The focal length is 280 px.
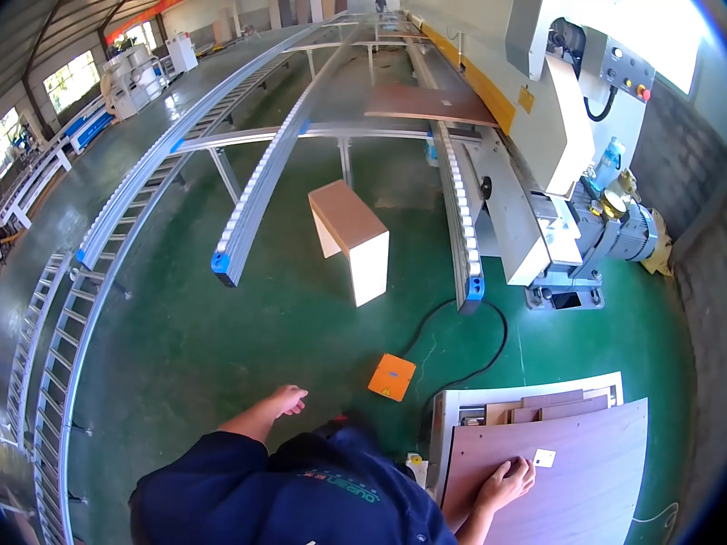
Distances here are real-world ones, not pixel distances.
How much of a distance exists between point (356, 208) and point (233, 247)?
2.366ft

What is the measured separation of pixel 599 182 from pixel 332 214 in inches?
49.14

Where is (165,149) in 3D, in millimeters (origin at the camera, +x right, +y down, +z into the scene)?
(-1196, -739, 1250)

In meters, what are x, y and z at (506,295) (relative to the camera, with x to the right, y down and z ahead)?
(0.934, 0.155, 1.644)

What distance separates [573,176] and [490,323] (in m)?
1.123

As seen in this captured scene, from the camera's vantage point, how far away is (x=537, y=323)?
61.61 inches

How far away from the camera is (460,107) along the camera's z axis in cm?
110.7

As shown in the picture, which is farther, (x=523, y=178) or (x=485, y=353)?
(x=485, y=353)

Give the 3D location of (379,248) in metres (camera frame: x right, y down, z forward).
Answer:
(0.076, -0.114, 1.307)

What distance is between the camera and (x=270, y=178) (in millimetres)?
931

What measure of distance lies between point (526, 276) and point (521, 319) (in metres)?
0.831

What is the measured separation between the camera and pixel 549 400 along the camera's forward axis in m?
0.574

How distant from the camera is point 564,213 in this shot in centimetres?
75.3

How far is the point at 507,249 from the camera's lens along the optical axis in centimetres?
99.1

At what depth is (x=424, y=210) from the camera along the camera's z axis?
1.961 m

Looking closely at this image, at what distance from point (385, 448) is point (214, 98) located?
2593mm

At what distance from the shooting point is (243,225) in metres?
0.780

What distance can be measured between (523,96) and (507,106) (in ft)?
0.497

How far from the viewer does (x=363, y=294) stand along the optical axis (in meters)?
1.523
